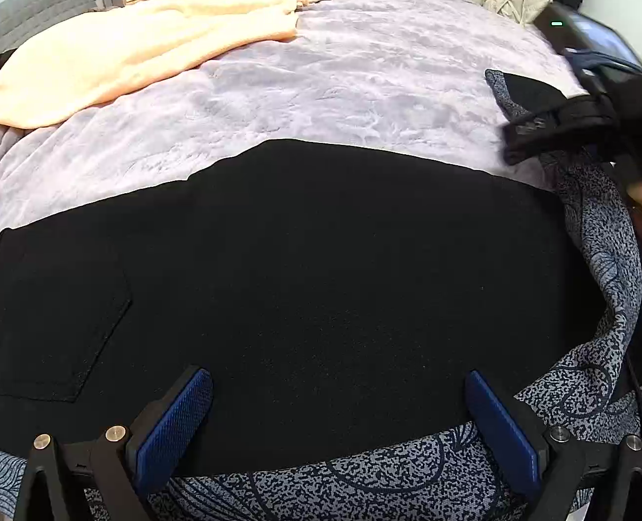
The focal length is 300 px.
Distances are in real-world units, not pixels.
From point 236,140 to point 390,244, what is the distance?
0.15 m

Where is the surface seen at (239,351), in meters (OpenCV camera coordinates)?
(-0.034, 0.037, 0.118)

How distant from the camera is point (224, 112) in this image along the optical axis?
247 mm

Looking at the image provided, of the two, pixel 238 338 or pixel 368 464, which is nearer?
pixel 368 464

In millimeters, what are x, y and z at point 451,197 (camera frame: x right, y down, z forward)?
(77, -38, 166)

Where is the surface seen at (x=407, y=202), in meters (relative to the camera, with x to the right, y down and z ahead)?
(0.047, -0.032, 0.161)

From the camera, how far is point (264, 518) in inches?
3.14

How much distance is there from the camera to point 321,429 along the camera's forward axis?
4.03 inches

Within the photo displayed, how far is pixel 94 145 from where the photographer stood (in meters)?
0.24

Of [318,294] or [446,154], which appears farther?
[446,154]

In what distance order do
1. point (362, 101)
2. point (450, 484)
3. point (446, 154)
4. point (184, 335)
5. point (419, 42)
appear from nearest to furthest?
point (450, 484) → point (184, 335) → point (446, 154) → point (362, 101) → point (419, 42)

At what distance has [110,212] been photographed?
0.15m

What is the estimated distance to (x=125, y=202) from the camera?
0.516 feet

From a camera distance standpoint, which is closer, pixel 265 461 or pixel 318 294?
pixel 265 461

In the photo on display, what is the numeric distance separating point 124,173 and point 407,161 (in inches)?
8.62

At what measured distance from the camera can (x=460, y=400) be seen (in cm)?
10.5

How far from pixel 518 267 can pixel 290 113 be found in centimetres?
21.0

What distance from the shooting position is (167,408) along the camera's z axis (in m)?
0.08

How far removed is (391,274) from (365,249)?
1.7 centimetres

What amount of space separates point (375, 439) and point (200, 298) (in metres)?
0.10

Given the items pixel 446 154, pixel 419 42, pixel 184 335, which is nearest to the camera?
pixel 184 335

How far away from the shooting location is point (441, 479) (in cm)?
8.6

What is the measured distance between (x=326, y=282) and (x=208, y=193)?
0.276 ft
